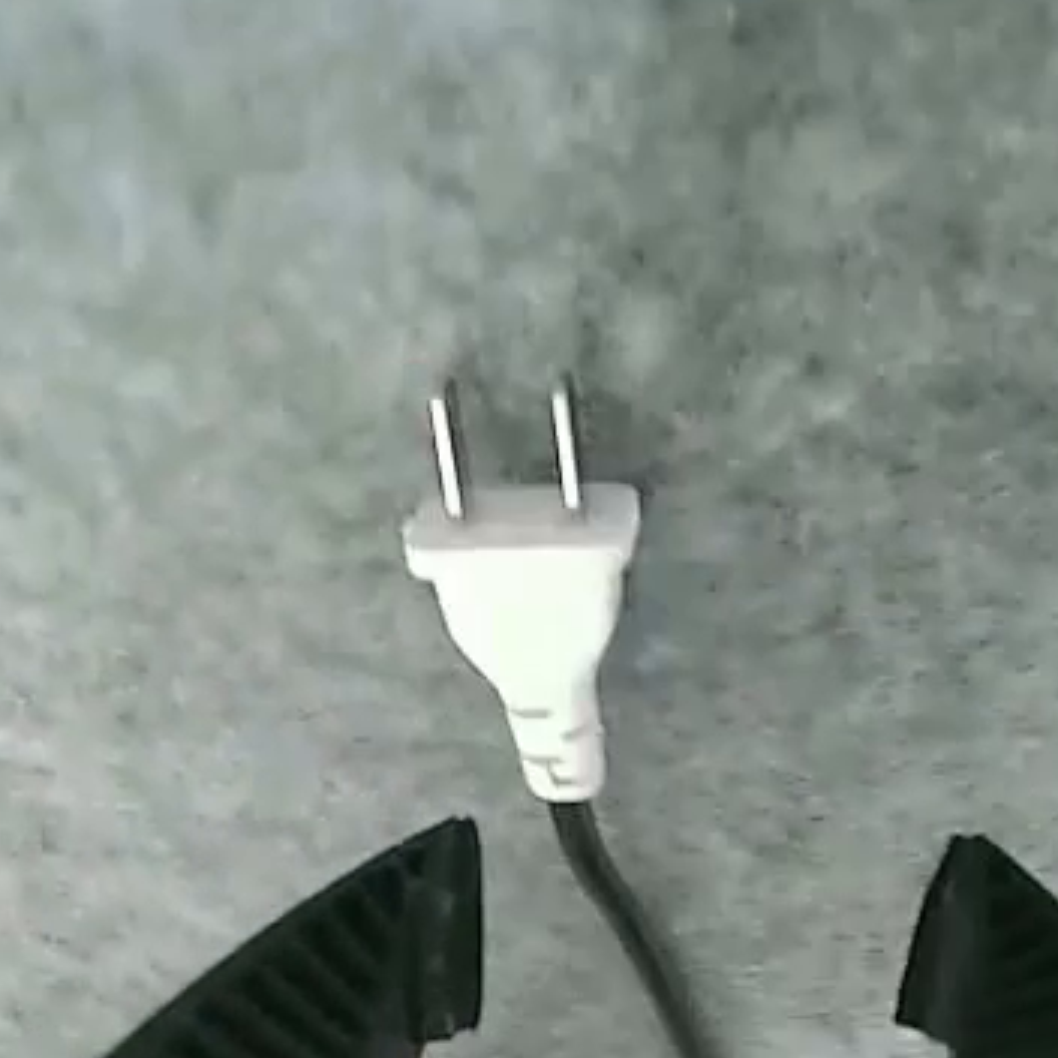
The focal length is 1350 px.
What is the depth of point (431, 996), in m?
0.115
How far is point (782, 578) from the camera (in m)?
0.157
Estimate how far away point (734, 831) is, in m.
0.189
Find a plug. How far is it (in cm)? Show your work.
Position in the image: (521, 563)
Edges: (413, 571), (621, 601)
Size in pixels = sqrt((621 - 413)^2 + (601 - 571)^2) = 210 px
Physical size ≈ 2.3 cm
Distance from the camera = focal length * physical size / size in pixels = 1350 * 2.3 / 210 = 14.8 cm
